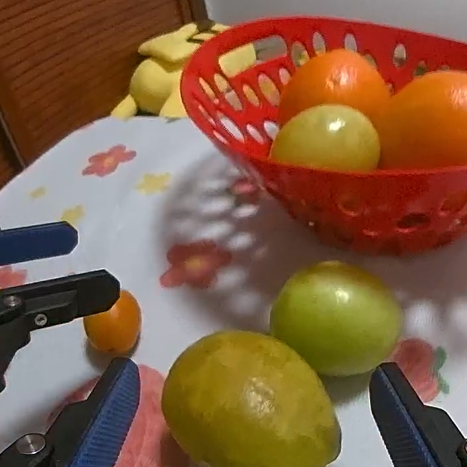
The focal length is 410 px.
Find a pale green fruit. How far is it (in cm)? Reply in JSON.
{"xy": [325, 138], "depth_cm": 17.6}
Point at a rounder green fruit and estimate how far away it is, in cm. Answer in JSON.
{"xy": [335, 319], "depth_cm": 15.1}
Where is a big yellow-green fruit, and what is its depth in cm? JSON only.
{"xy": [250, 421], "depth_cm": 11.9}
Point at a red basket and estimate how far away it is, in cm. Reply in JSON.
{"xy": [404, 210], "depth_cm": 15.6}
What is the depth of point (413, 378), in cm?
17.3
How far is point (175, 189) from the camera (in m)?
0.307
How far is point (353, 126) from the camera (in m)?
0.176
